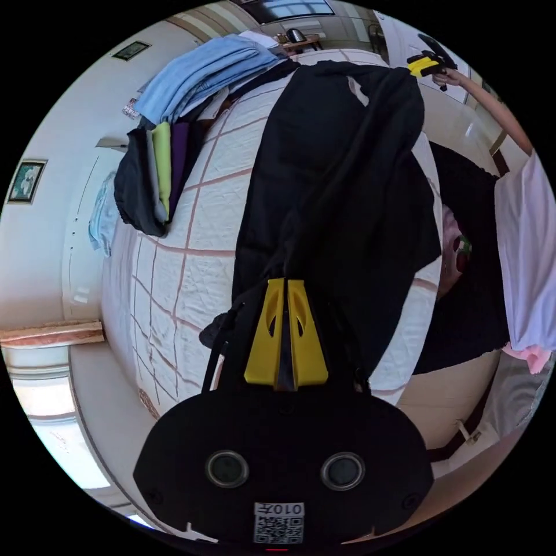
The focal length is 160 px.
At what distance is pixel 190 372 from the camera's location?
0.42 m

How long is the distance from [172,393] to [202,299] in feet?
1.59

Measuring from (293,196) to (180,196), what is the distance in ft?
1.39

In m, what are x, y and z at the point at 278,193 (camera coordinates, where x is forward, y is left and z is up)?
(0.286, 0.002, 0.173)

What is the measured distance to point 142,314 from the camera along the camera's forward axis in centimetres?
56.5

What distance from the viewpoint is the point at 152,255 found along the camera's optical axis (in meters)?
0.52

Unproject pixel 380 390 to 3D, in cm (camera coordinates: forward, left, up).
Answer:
(22.5, -18.4, -19.5)

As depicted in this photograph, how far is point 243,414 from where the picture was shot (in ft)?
0.14

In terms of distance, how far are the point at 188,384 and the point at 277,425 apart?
1.871ft

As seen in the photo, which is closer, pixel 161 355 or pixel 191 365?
pixel 191 365

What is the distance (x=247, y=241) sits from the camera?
1.069 feet

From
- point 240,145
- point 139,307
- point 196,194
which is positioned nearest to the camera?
point 240,145

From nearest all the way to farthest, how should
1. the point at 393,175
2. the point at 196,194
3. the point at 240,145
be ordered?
1. the point at 393,175
2. the point at 240,145
3. the point at 196,194

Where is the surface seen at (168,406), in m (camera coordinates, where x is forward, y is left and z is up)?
(0.520, 0.527, -0.584)

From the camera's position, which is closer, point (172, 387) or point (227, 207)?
point (227, 207)

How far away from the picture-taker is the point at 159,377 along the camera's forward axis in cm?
52.4

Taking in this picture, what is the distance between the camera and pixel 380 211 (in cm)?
21.4

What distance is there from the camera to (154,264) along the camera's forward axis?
50.9 cm

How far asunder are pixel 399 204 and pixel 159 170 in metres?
0.63

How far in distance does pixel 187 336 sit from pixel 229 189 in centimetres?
41.9

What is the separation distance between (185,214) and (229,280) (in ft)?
0.96

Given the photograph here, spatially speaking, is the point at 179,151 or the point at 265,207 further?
the point at 179,151

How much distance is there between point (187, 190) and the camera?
435mm
